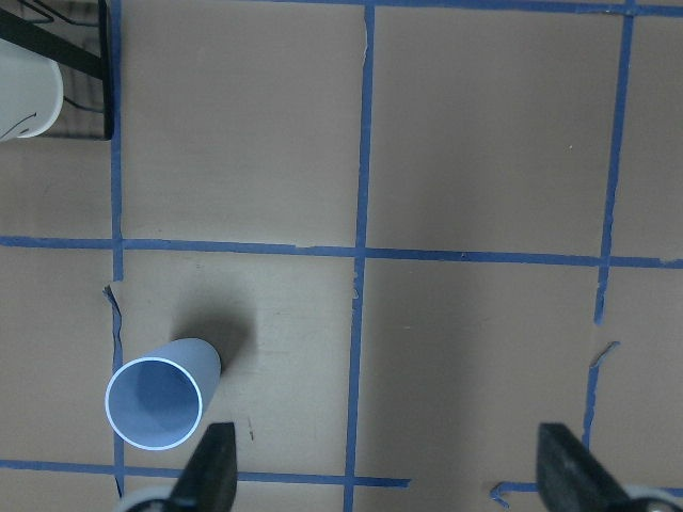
Q: What is the depth value of point [647, 244] in centimeters? No need to be exact.
A: Roughly 48 cm from the viewpoint.
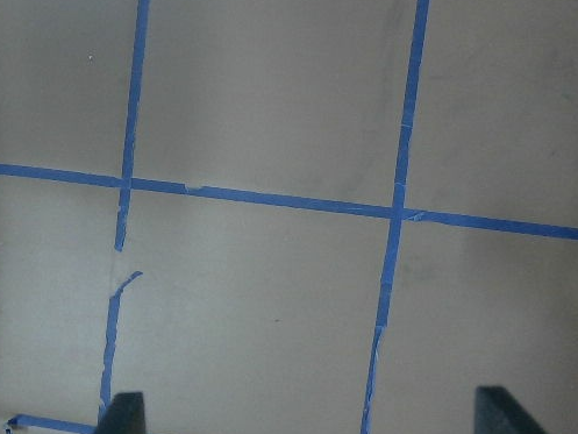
Q: What is the depth value of point [80, 246] in centimeters? No need to be exact.
A: Roughly 49 cm from the viewpoint.
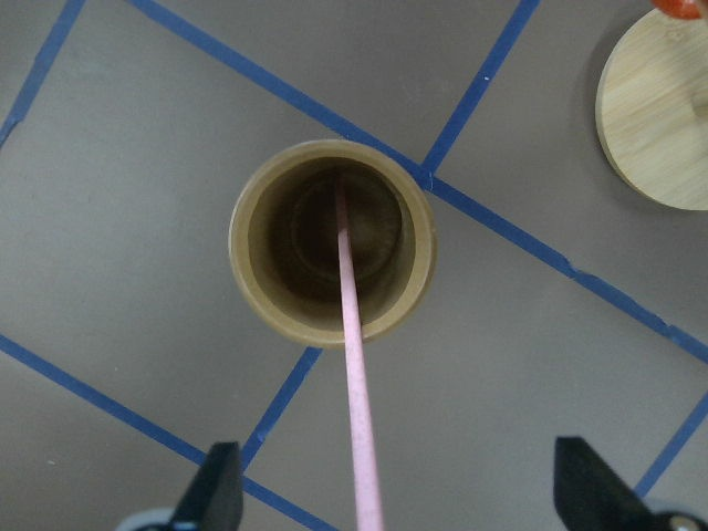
Q: What is the depth value of point [563, 231] in centimeters? No need to be exact.
A: Roughly 32 cm from the viewpoint.
